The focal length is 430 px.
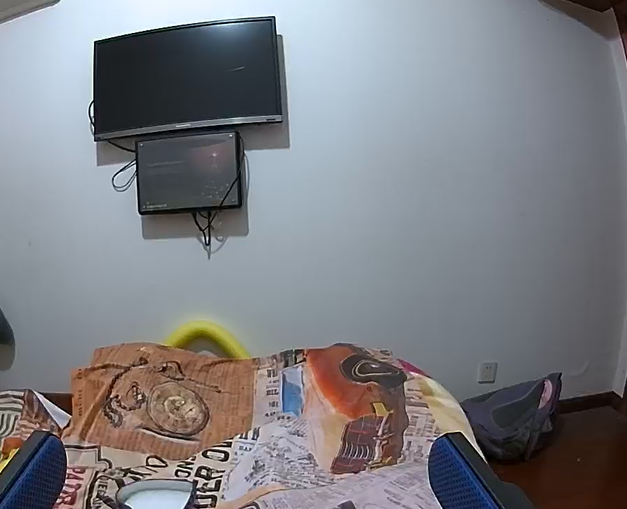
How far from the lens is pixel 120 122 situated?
1501 mm

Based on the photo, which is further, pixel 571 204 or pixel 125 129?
pixel 571 204

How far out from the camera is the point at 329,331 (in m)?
1.706

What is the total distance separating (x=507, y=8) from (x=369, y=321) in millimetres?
1587

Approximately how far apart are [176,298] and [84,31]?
1.259 metres

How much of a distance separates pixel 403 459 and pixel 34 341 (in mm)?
1694

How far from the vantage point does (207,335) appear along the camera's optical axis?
164.0 centimetres

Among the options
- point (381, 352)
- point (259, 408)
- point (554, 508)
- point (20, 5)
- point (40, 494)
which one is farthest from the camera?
point (20, 5)

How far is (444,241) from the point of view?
1.708 m

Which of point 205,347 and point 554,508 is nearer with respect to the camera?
point 554,508

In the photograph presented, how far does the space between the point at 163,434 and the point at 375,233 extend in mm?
1169

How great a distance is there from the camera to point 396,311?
5.644 feet

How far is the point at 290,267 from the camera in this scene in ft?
5.480

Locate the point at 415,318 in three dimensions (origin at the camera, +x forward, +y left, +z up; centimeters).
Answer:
(172.9, -42.0, -25.0)

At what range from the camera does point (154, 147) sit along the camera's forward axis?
1.519 meters

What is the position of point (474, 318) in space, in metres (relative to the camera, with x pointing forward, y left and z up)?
(1.750, -0.695, -0.250)

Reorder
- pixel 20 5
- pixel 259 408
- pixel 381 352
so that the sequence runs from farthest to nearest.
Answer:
1. pixel 20 5
2. pixel 381 352
3. pixel 259 408

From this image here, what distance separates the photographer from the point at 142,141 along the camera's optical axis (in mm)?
1520

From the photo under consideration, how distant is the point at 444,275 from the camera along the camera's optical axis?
5.649ft

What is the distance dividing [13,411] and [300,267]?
3.730ft

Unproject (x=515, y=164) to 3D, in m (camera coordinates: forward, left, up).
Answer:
(1.702, -0.876, 0.404)

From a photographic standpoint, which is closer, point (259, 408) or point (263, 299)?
point (259, 408)

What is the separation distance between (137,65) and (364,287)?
1248mm
